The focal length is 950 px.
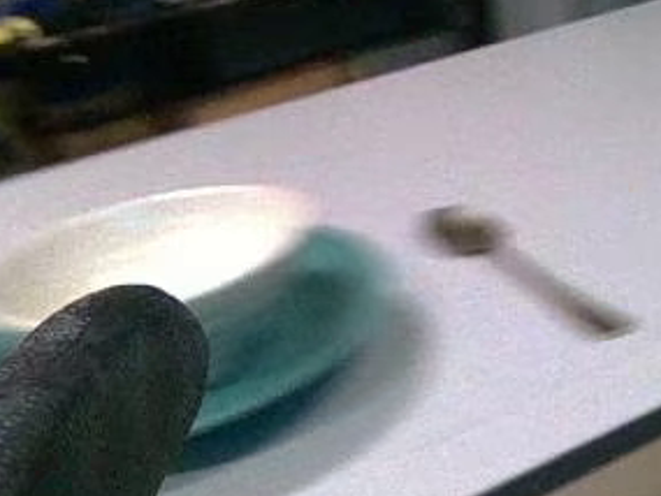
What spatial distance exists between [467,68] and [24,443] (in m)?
0.87

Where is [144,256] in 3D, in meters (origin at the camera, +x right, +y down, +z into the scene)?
(-0.089, 0.004, 0.466)

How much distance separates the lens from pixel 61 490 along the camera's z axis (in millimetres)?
71

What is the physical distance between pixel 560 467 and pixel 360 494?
0.243 ft

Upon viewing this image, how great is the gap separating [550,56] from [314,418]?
596 mm

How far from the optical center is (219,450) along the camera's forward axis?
0.39m

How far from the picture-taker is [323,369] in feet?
1.40

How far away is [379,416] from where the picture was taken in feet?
1.27

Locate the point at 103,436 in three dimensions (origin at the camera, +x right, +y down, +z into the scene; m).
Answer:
(-0.018, 0.015, 0.078)

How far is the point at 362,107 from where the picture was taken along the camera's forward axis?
855 mm

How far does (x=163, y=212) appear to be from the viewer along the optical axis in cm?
47.1

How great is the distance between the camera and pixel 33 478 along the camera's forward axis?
0.07 meters

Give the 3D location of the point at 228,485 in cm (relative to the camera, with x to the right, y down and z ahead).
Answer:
(-3.9, 9.1, 36.5)

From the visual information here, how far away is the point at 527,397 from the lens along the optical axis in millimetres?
380

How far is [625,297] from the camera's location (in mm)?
438
